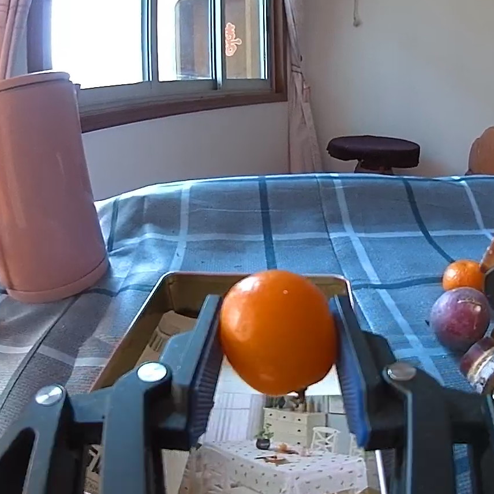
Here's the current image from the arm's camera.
### After rotating the image 180 degrees, would the round purple fruit located at 459,320 be shown higher than the dark stool located at 375,153?
A: no
B: yes
B

### Suppose you list the objects from nearest to farthest relative to the camera. Is the dark stool located at 375,153 listed later than the orange located at 279,343?
A: yes
B: no
A

### Which side of the round purple fruit located at 459,320 needs a block so the orange located at 279,343 can't slide sideways into it, left or right, from the camera's view?
A: right
B: left
B

### With the gripper at the image centre, which of its sides is less likely to bump the dark stool located at 375,153, right or left?
A: left
B: right
A

### If the photo were rotated 90 degrees clockwise, would the dark stool located at 375,153 appear below or above the orange located at 279,343?
A: above
B: below
B

### Reading the photo right to left like a line of Arabic text, do you come to the round purple fruit located at 459,320 before or after the photo's centre?
A: before
B: after
A

